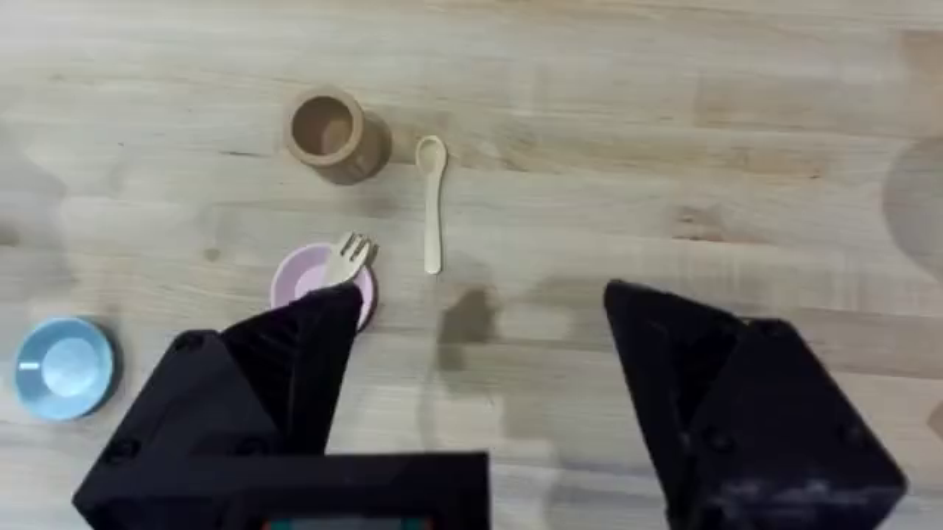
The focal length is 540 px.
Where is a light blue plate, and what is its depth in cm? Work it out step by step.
Location: (64, 367)
Edges: (64, 318), (64, 418)
Apparent size = 418 − 318 = 100 px
True size ≈ 7.7 cm
Distance = focal length × true size ÷ apparent size = 540 × 7.7 ÷ 100 = 41.6 cm
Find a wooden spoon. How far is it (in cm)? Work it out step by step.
Location: (430, 147)
Edges: (431, 136), (431, 273)
Apparent size = 273 − 136 = 137 px
True size ≈ 11.0 cm
Distance = focal length × true size ÷ apparent size = 540 × 11.0 ÷ 137 = 43.4 cm
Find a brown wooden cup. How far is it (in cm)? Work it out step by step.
Location: (335, 134)
Edges: (295, 104), (379, 170)
Apparent size = √((379 − 295)² + (170 − 104)²) = 107 px
True size ≈ 7.8 cm
Distance = focal length × true size ÷ apparent size = 540 × 7.8 ÷ 107 = 39.4 cm
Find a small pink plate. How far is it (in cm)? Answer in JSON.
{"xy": [299, 274], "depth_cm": 42.1}
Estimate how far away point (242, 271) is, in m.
0.429
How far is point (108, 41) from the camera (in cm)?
45.7
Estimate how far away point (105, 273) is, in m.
0.435
